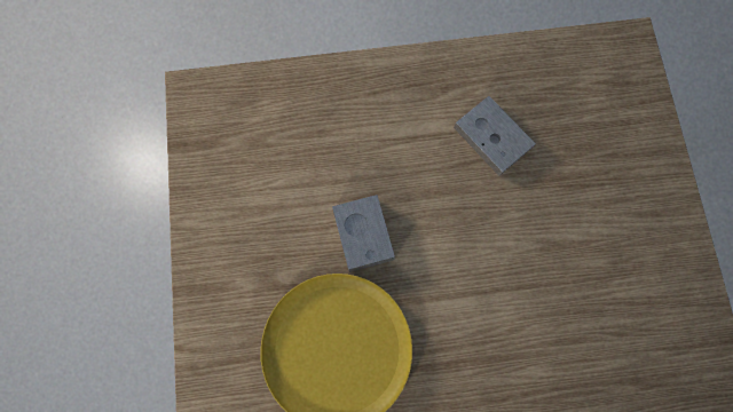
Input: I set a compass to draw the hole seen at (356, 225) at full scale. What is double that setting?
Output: 0.035 metres.
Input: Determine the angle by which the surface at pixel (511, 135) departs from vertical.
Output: 90°.
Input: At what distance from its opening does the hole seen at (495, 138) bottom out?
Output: 0.010 metres.
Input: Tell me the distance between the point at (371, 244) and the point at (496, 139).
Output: 0.263 metres.
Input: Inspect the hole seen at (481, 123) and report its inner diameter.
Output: 0.021 metres.
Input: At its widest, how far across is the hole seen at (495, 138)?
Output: 0.017 metres.
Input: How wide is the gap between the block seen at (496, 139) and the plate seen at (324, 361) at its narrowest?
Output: 0.256 metres.
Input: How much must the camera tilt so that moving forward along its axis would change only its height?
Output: 13°.
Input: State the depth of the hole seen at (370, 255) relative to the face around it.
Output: 0.004 metres.
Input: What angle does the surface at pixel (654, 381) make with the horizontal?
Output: 0°.
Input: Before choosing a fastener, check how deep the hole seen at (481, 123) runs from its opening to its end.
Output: 0.006 metres.
